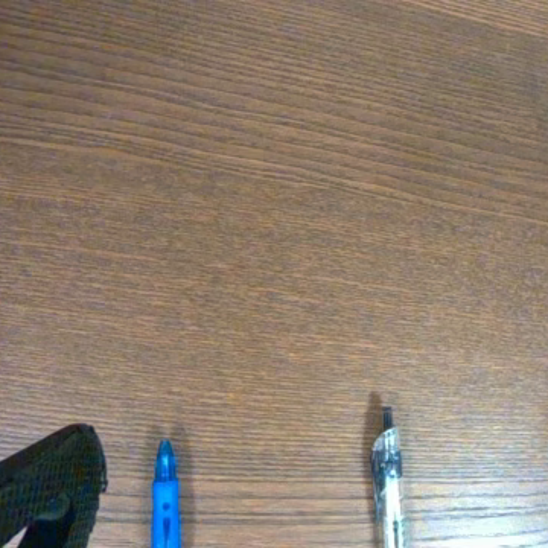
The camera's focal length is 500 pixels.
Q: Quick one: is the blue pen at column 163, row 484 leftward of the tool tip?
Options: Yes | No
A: Yes
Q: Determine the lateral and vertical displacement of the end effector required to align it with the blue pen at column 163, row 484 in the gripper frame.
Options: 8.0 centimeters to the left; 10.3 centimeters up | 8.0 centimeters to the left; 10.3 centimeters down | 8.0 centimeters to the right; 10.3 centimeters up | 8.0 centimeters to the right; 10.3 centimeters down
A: 8.0 centimeters to the left; 10.3 centimeters down
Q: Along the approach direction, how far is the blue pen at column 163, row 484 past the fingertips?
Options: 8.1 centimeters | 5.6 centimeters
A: 8.1 centimeters
